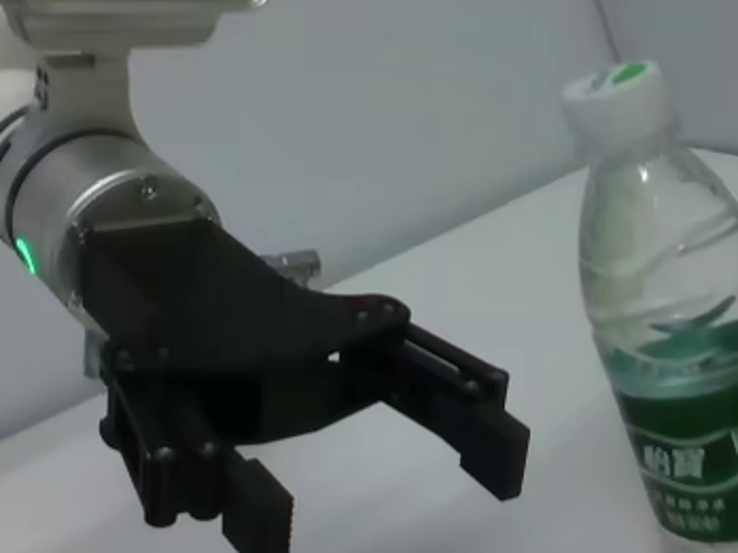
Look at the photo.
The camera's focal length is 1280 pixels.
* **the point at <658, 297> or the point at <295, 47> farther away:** point at <295, 47>
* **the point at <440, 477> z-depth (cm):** 57.7
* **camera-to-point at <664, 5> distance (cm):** 83.9
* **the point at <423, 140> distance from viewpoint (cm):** 90.1
